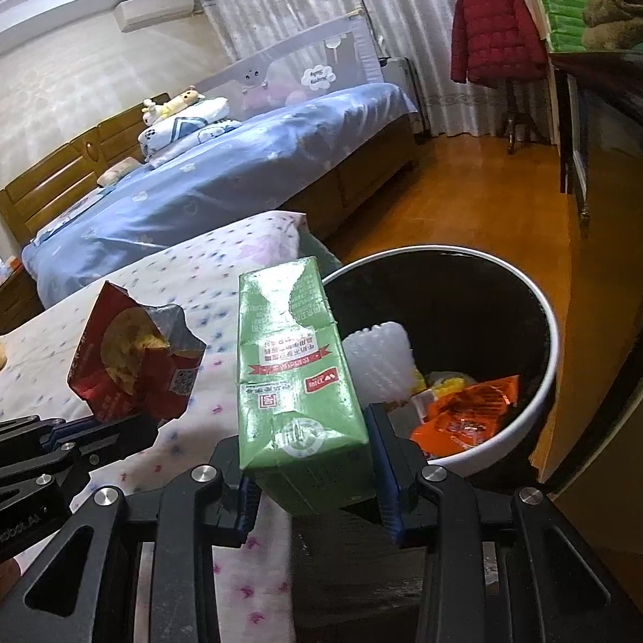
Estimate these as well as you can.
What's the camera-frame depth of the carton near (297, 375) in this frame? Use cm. 9.1 centimeters.
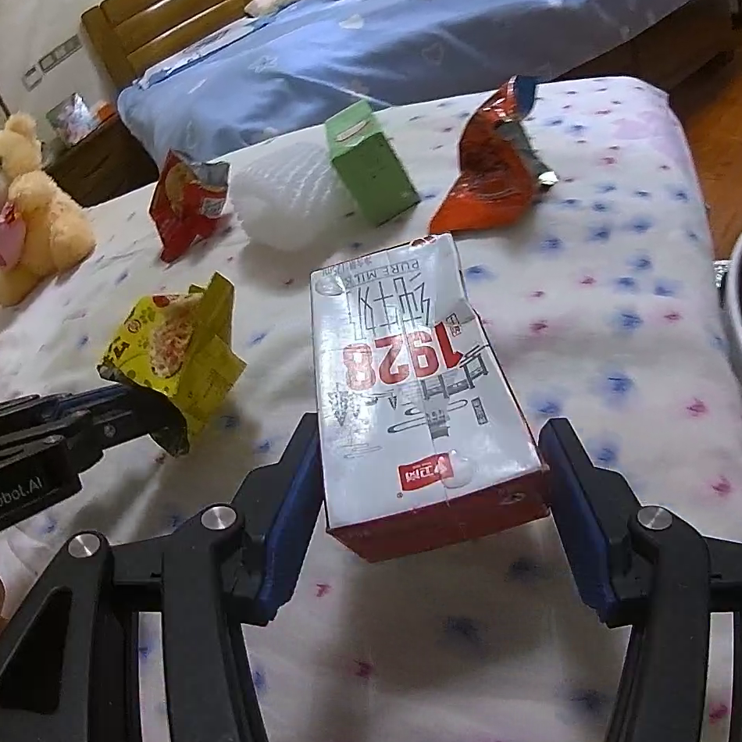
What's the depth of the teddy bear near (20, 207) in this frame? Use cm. 38.5 centimeters.
